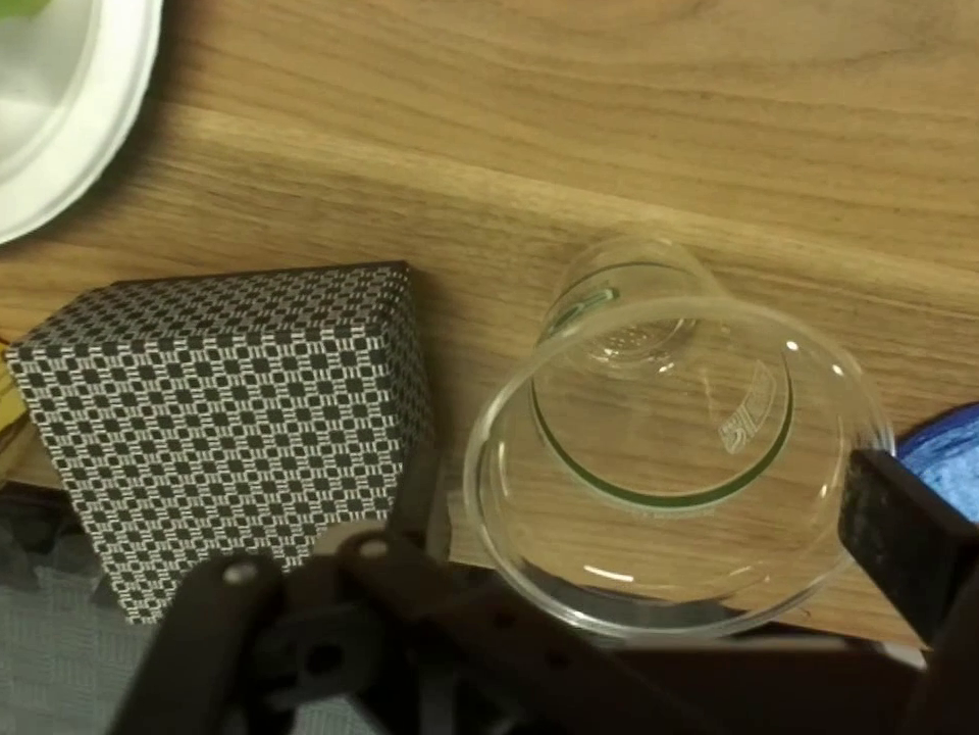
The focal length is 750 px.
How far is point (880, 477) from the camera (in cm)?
14.4
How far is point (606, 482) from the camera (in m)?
0.299
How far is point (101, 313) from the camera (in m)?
0.232
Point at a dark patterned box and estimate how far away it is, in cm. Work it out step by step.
Position in the image: (227, 430)
Edge pixels: (61, 479), (419, 339)
Size in pixels = sqrt((419 - 61)^2 + (479 - 339)^2) = 384 px
Actual size ≈ 12.1 cm
Distance from the camera = focal length * actual size / size in pixels = 750 * 12.1 / 384 = 23.6 cm
